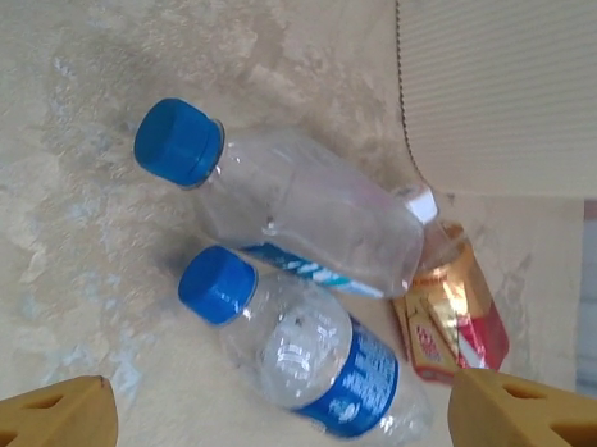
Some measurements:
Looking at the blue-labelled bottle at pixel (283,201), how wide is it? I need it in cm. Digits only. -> 5.8
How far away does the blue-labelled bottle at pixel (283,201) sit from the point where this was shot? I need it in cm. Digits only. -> 20.3
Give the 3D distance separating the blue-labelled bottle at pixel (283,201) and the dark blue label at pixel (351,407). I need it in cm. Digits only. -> 10.3
